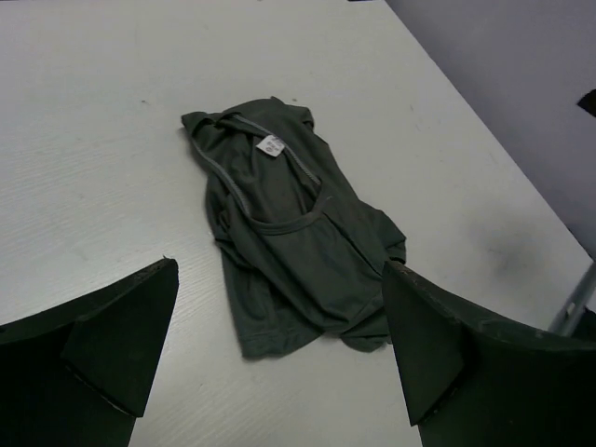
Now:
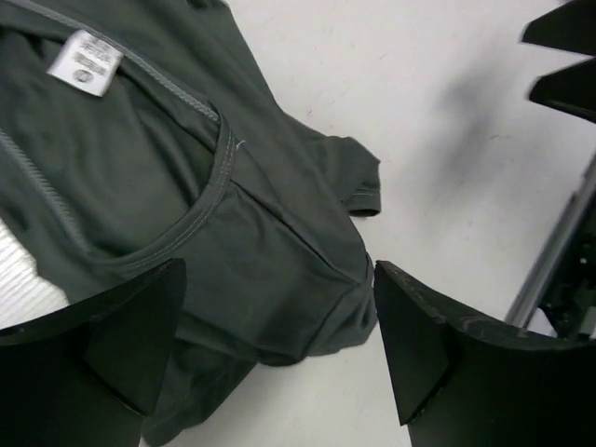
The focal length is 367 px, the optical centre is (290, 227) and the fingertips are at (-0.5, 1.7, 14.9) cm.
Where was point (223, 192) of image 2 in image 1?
[318, 216]
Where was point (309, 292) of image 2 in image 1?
[360, 283]
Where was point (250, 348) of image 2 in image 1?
[320, 312]
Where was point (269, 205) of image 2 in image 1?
[342, 228]
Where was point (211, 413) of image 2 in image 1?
[288, 353]
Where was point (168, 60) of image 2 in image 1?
[300, 155]
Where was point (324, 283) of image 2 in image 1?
[369, 280]
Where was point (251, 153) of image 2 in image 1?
[335, 203]
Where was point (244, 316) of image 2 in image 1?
[321, 288]
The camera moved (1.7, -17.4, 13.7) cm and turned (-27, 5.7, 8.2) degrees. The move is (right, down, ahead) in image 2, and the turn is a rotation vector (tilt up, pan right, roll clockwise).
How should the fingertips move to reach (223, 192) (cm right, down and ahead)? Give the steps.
Match in image 1: (318, 216)
Lens distortion: small
With the camera's turn undone = (318, 216) rotated by (27, -5.7, -8.2) degrees = (266, 25)
Shift in y = 25 - 192 = -167 px
Pixels from centre = 25 - 227 = -202 px
Depth = (focal length × move down - pixels from centre × move ahead) / shift = (367 × (-17.4) - (-202) × 13.7) / (-167) = (-6385.8 - (-2767.4)) / (-167) = -3618.4 / (-167) = 21.7 cm
Right of the camera = (x - centre x) × depth / focal length = (223 - 290) × 21.7 / 367 = -4.0 cm
Down from the camera = (y - centre y) × depth / focal length = (192 - 227) × 21.7 / 367 = -2.1 cm
From the fingertips = (right, down, depth) - fingertips = (-4.0, -2.1, 21.7) - (-0.5, 1.7, 14.9) = (-3.5, -3.8, 6.8) cm
Between the fingers? no
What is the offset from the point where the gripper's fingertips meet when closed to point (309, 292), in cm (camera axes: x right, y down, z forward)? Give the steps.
Match in image 1: (360, 283)
Lens distortion: small
With the camera's turn undone = (360, 283) rotated by (27, -5.7, -8.2) degrees = (319, 98)
Shift in y = 98 - 292 = -194 px
Pixels from centre = 98 - 227 = -129 px
Depth = (focal length × move down - pixels from centre × move ahead) / shift = (367 × (-17.4) - (-129) × 13.7) / (-194) = (-6385.8 - (-1767.3)) / (-194) = -4618.5 / (-194) = 23.8 cm
Right of the camera = (x - centre x) × depth / focal length = (309 - 290) × 23.8 / 367 = 1.2 cm
Down from the camera = (y - centre y) × depth / focal length = (292 - 227) × 23.8 / 367 = 4.2 cm
From the fingertips = (right, down, depth) - fingertips = (1.2, 4.2, 23.8) - (-0.5, 1.7, 14.9) = (1.7, 2.5, 8.9) cm
Between the fingers? no
